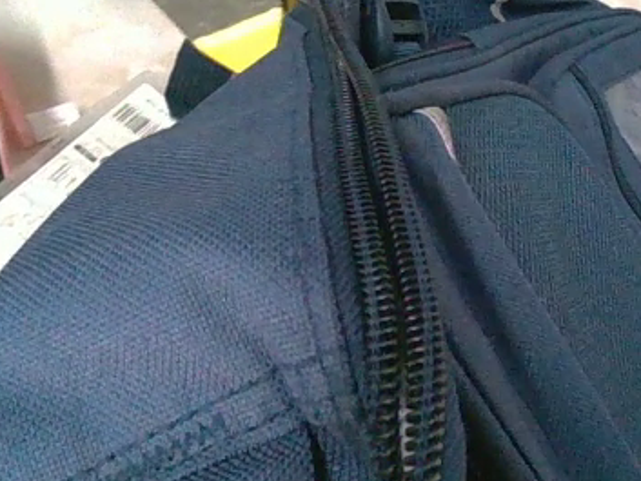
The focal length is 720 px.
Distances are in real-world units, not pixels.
Operator: If I drew a straight line from the point at (246, 187) to the point at (24, 118), how long would it be?
Robot: about 23.0cm
Operator: How far is the point at (233, 472) to the bag near (166, 293)?
Robot: about 2.5cm
Operator: Can you tell how far the point at (246, 187) is from the camera?
Robot: about 10.3cm
